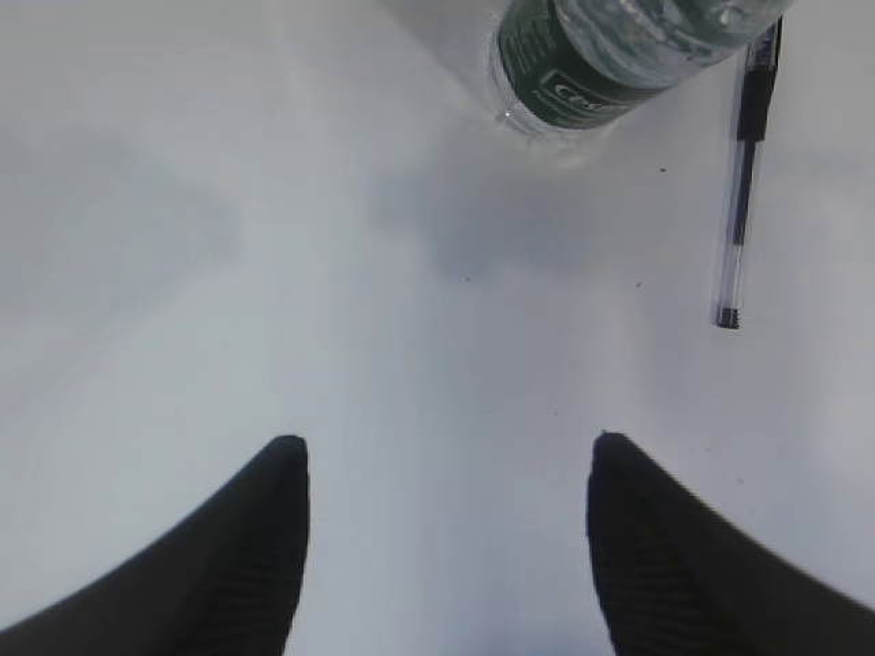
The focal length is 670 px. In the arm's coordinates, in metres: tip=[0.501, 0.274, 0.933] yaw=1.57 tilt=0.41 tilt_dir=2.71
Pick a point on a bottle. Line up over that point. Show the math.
Bottle: pixel (572, 62)
Spot straight below the gripper: (376, 381)
Offset right in the picture ≈ 0.052 m
Offset up in the picture ≈ 0.107 m
Picture right, in the arm's axes = (cos(yaw), sin(yaw)) = (cos(1.57), sin(1.57)) = (0.001, 1.000)
Picture up, in the arm's axes = (-sin(yaw), cos(yaw)) = (-1.000, 0.001)
Move = offset right * picture right + offset up * picture up = 0.052 * (0.001, 1.000) + 0.107 * (-1.000, 0.001) = (-0.107, 0.052) m
Goal = tip + move = (0.501, 0.274) + (-0.107, 0.052) = (0.394, 0.326) m
Length of the move = sqrt((-0.107)^2 + 0.052^2) = 0.119 m
Already lined up (within 0.02 m)? 0.119 >= 0.02, so no
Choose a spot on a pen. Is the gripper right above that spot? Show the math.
Pen: pixel (760, 67)
Spot straight below the gripper: (376, 381)
Offset right in the picture ≈ 0.168 m
Offset up in the picture ≈ 0.138 m
Picture right, in the arm's axes = (cos(yaw), sin(yaw)) = (cos(1.57), sin(1.57)) = (0.001, 1.000)
Picture up, in the arm's axes = (-sin(yaw), cos(yaw)) = (-1.000, 0.001)
Move = offset right * picture right + offset up * picture up = 0.168 * (0.001, 1.000) + 0.138 * (-1.000, 0.001) = (-0.138, 0.168) m
Goal = tip + move = (0.501, 0.274) + (-0.138, 0.168) = (0.363, 0.442) m
Length of the move = sqrt((-0.138)^2 + 0.168^2) = 0.217 m
Lined up (within 0.02 m)? 0.217 >= 0.02, so no
